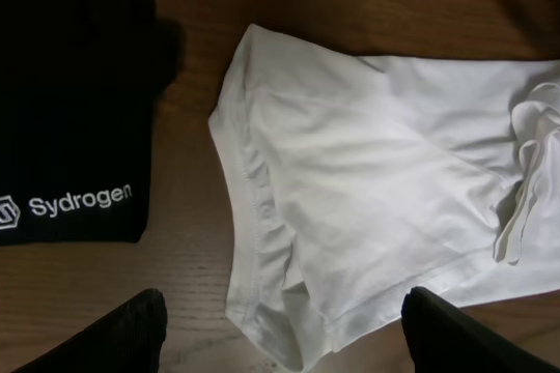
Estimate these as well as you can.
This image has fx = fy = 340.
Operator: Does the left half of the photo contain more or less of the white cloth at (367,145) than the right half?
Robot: Less
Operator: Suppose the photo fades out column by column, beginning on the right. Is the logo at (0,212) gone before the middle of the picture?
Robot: No
